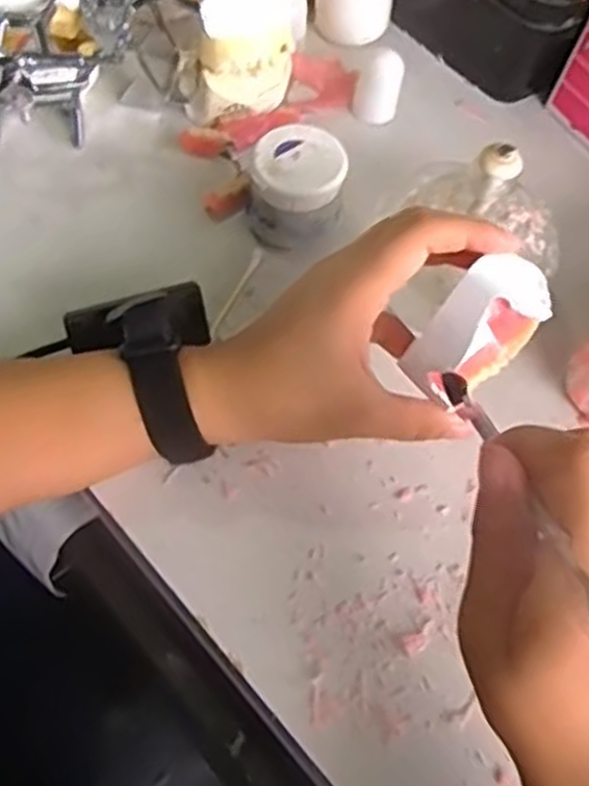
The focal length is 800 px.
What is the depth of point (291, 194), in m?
0.434
